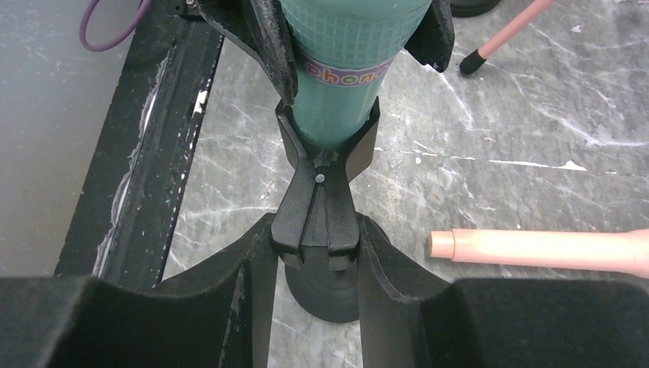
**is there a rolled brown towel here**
Nope

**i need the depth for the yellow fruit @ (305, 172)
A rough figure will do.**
There isn't a yellow fruit in this view.

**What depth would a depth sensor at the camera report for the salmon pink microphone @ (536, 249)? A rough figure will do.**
30 centimetres

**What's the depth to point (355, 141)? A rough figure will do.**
15 centimetres

